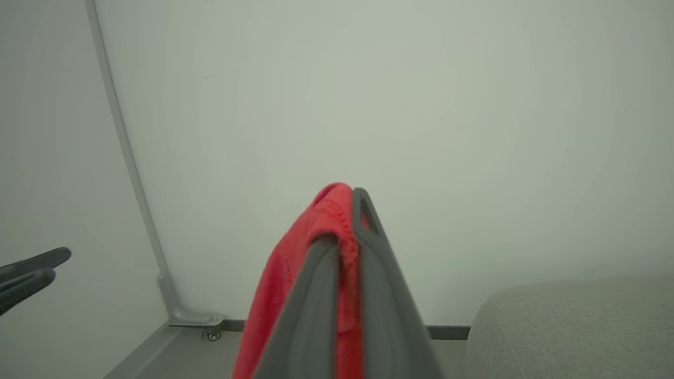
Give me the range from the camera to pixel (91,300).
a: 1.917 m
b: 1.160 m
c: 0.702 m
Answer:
c: 0.702 m
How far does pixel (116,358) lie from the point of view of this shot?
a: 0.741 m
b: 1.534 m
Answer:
a: 0.741 m
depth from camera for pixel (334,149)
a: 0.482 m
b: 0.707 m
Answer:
b: 0.707 m
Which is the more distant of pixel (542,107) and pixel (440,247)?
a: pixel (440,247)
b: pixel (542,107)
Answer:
a: pixel (440,247)
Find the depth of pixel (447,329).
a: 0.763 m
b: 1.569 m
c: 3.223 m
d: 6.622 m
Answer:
a: 0.763 m
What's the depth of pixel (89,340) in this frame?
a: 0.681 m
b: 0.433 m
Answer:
a: 0.681 m
